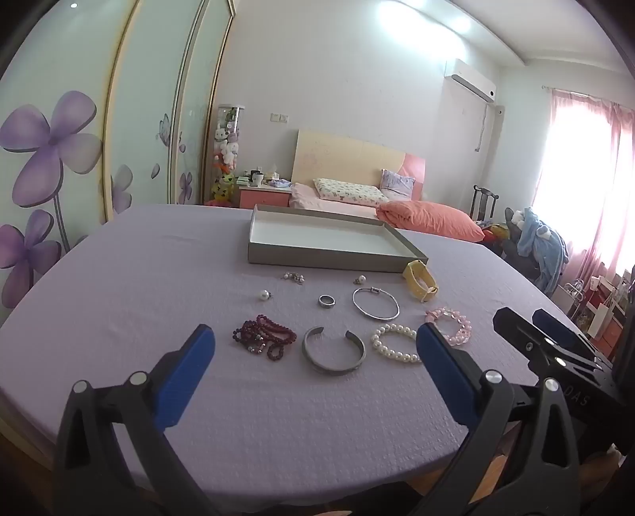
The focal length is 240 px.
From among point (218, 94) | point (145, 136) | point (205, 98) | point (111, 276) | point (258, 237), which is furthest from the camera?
point (218, 94)

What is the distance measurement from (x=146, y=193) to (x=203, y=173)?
1.137 m

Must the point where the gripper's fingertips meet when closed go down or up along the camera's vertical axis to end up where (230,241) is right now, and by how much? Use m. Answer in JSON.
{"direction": "up", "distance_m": 0.067}

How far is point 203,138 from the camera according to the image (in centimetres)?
190.1

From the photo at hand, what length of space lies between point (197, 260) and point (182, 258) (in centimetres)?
2.7

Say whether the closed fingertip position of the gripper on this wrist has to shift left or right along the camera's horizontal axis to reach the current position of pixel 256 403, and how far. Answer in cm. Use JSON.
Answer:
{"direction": "left", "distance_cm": 5.0}

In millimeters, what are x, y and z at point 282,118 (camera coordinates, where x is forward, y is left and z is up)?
(2054, 323, 1358)

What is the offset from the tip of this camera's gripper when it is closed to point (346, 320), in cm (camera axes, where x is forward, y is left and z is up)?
(16.0, -3.7, -4.0)

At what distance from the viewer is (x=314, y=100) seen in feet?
6.619

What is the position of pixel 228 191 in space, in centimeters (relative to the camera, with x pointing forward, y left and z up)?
(208.6, 81.4, 62.7)

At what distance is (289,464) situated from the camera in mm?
128

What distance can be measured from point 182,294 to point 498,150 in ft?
12.224

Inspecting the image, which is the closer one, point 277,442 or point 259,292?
point 277,442

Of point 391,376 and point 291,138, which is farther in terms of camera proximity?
point 291,138

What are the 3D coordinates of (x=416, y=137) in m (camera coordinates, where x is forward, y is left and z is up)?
(2.360, -1.139, 1.389)

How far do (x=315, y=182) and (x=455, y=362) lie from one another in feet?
7.586

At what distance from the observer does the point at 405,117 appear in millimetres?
2233

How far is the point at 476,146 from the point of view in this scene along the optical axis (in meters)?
2.523

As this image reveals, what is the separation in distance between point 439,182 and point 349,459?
316.5 cm

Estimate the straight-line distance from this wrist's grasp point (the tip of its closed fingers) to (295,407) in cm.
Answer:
10.2

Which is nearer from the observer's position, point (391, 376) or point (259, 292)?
point (391, 376)

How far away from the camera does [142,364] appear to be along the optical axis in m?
0.168

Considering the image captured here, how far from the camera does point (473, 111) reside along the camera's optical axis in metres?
2.279

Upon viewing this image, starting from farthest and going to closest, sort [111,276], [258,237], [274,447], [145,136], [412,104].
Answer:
[412,104], [145,136], [258,237], [111,276], [274,447]

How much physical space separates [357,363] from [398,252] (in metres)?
0.344

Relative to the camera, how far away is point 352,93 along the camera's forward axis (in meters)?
2.034

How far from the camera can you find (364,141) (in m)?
2.292
